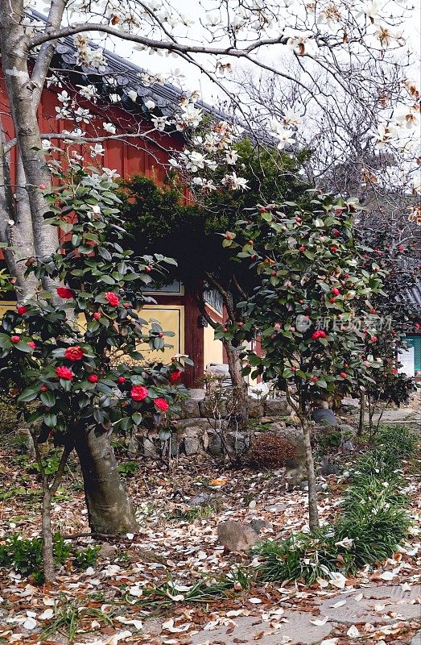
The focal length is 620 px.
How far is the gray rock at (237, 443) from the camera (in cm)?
719.9
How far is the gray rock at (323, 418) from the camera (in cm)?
826.6
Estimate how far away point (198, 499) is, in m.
5.961
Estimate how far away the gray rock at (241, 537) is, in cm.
427.7
